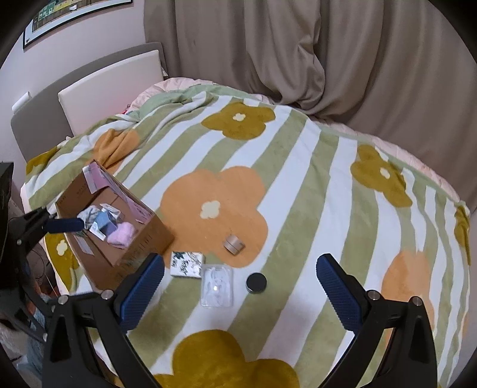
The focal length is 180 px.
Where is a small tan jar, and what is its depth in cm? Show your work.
Position in the image: (234, 244)
Edge pixels: (226, 239), (241, 251)
Span in pixels = √((241 - 226)² + (251 - 239)²) = 19 px
Physical span ≈ 3.6 cm
Depth = focal length × physical span / span in pixels = 180 × 3.6 / 19 = 34.1 cm
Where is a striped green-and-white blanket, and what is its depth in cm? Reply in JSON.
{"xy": [298, 178], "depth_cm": 45.8}
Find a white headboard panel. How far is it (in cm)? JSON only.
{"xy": [110, 89], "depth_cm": 66.9}
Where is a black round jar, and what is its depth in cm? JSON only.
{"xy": [256, 283], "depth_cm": 29.0}
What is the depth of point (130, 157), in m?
0.55
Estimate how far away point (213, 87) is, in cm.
76.9
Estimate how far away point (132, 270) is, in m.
0.27
